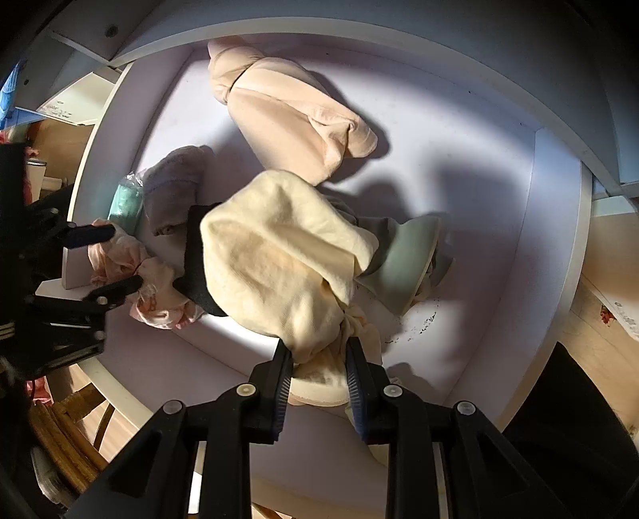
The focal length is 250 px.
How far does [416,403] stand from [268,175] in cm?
9.6

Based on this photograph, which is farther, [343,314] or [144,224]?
[144,224]

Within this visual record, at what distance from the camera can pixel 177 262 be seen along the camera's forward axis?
229 mm

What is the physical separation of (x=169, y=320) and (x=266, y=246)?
15.9 cm

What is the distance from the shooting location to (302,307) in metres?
0.096

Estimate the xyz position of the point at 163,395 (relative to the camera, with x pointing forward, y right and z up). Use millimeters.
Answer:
(164, -130, -100)

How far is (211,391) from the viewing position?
0.193 m

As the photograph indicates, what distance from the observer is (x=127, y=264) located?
189mm

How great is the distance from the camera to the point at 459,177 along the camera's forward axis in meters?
0.177

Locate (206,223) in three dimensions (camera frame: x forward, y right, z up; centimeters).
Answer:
(8.7, -4.2, 2.1)

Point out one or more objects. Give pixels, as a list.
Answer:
- black garment (196, 258)

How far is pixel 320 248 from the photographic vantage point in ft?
0.321

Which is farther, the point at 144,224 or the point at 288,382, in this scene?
the point at 144,224

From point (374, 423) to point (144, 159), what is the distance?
337 mm

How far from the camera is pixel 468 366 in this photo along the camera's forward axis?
0.189m

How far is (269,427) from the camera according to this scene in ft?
0.201

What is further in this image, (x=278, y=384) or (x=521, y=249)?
(x=521, y=249)

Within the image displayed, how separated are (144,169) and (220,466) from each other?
31.2 centimetres
